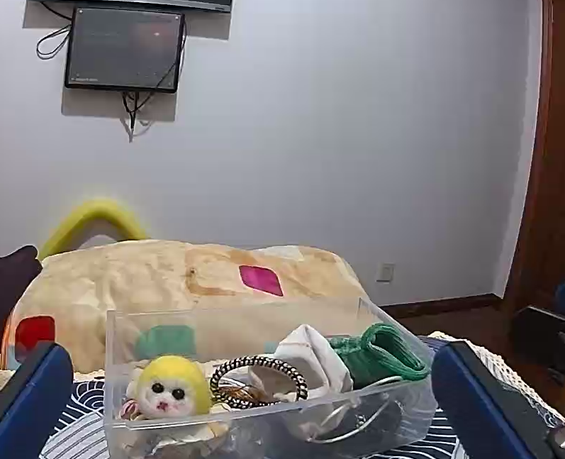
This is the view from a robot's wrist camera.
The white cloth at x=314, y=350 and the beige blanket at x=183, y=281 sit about 527 mm from each other.
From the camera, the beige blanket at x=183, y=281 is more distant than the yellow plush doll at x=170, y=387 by 539 mm.
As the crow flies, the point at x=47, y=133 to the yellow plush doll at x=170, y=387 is 1416 mm.
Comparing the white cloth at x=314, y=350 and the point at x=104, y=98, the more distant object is the point at x=104, y=98.
